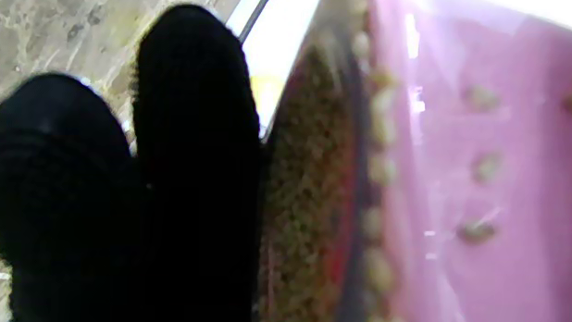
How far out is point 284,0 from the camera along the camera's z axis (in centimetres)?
57.0

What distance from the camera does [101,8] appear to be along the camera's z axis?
12.18 inches

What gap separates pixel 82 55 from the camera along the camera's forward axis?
0.32 meters

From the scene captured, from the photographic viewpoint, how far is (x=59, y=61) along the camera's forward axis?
0.977 ft

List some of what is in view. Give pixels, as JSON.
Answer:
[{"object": "pink container", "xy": [525, 220]}]

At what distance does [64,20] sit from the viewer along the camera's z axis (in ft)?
0.93
